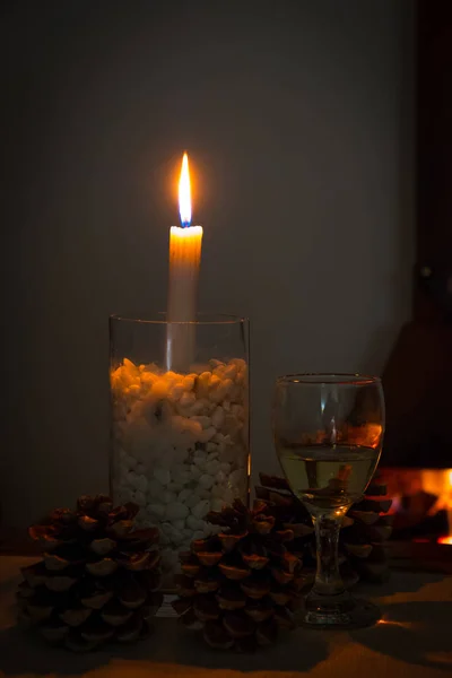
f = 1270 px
### What's the depth to the wine glass foot? Measure in centimetres.
79.1cm

### Is point (443,484) nearer the camera than the pine cone seen at (92,576), or is it the reverse?
the pine cone seen at (92,576)

### For this image, determine the depth of the lit candle. Measure in centimetres.
84.8cm

